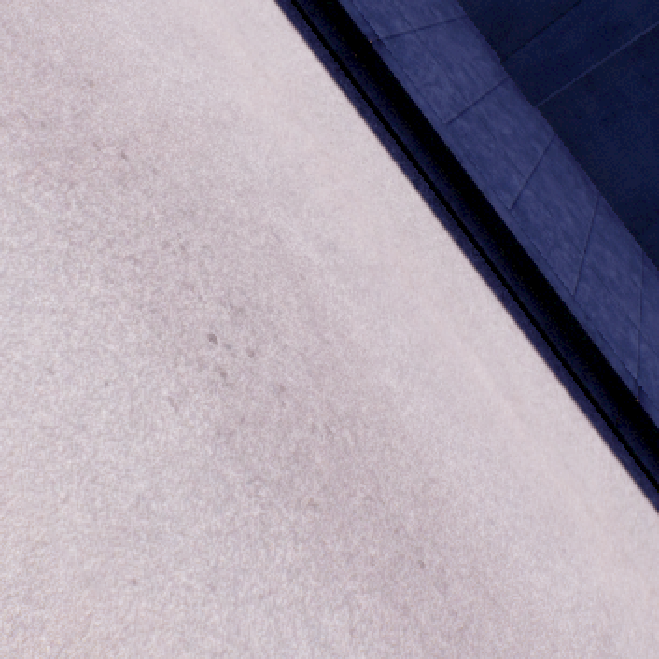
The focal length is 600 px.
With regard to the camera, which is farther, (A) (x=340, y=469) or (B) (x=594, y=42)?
(B) (x=594, y=42)

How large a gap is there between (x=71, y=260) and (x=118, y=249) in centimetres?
30

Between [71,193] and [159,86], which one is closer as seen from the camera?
[71,193]

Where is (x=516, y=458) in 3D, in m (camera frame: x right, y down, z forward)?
(1.55, 1.04, 5.40)

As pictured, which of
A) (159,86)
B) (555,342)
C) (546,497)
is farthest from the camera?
(555,342)

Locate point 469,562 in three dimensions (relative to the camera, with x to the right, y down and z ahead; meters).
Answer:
(0.92, 1.54, 4.42)

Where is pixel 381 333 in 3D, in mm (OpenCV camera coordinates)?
(389, 1, 4767)

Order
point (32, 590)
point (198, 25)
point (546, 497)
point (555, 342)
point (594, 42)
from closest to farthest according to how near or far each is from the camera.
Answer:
1. point (32, 590)
2. point (198, 25)
3. point (546, 497)
4. point (555, 342)
5. point (594, 42)

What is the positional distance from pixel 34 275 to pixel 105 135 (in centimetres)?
116

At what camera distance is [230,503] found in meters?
3.23

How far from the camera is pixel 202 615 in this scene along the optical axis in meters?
2.91

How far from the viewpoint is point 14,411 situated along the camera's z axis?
2.61 meters

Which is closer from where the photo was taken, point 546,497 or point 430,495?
point 430,495

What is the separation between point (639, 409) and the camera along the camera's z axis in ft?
23.7

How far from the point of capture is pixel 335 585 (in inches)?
139

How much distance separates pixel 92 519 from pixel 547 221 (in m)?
6.80

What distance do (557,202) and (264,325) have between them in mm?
6072

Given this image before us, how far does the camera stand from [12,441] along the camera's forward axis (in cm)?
256

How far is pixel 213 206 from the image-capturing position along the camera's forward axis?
399 cm

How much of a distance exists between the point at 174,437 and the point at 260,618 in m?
0.96

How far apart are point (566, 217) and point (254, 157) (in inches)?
217

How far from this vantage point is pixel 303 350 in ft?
13.3

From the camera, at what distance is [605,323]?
761 cm
